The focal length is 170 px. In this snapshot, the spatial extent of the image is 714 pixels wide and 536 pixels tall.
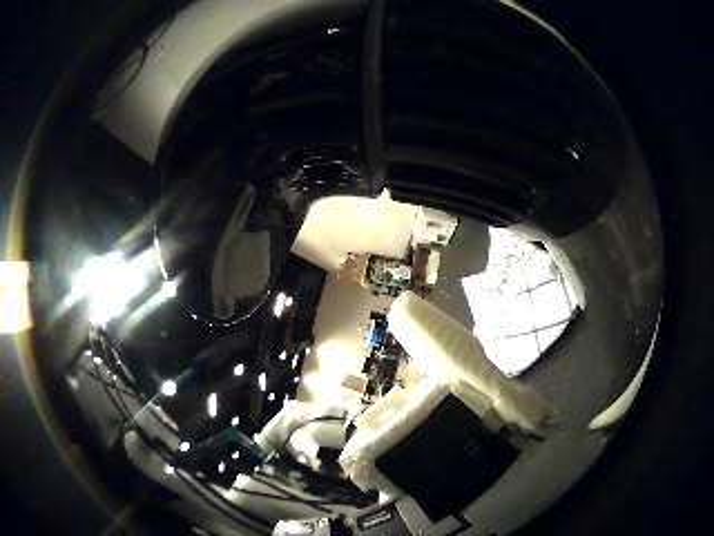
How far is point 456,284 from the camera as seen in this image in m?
0.588

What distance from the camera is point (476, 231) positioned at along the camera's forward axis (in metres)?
0.492

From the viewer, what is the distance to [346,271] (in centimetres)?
290.4

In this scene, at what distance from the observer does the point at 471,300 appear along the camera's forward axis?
41.4 centimetres

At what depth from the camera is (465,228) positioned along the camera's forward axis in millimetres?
602

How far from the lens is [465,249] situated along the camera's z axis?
1.878 feet

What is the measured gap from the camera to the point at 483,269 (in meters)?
0.406
